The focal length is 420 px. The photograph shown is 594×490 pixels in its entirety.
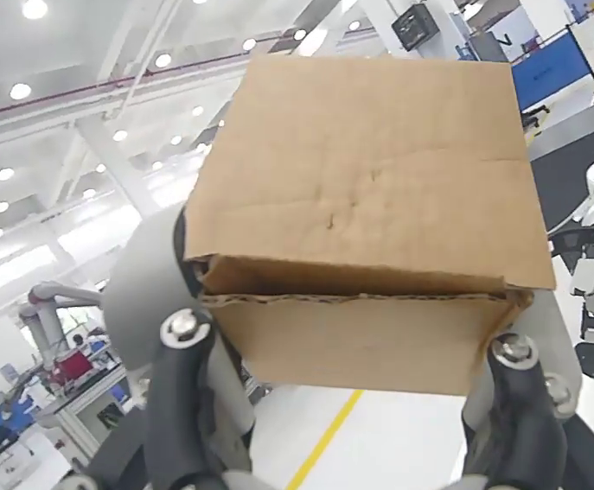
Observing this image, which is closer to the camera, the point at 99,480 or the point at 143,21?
the point at 99,480

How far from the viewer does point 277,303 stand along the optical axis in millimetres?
88

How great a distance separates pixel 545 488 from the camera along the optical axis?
63mm

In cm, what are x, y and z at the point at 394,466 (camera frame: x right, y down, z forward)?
(41.2, 94.7, 171.4)

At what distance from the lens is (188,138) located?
8312mm

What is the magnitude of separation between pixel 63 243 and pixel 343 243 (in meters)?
8.496

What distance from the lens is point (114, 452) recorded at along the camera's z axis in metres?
0.087

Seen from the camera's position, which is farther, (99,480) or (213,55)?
(213,55)

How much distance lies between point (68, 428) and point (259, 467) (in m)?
1.200

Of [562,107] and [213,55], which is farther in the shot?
[213,55]

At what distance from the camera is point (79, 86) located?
6.728m

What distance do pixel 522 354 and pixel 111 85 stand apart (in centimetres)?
799.3

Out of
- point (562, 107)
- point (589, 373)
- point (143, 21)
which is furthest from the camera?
point (143, 21)

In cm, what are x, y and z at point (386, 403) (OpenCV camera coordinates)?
(48.0, 85.2, 217.7)

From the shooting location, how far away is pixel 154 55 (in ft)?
23.286

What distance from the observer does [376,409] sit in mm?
2189

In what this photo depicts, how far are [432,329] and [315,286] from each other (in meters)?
0.030

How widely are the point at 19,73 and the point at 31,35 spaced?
0.624 meters

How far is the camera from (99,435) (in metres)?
2.755

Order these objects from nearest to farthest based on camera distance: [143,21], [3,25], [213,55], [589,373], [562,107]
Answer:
[589,373] < [3,25] < [562,107] < [143,21] < [213,55]

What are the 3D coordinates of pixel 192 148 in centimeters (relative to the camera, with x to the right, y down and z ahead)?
(-204.1, -190.4, 841.4)

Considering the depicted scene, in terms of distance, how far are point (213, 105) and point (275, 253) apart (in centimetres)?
870.2

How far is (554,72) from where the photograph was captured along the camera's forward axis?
6.262 metres
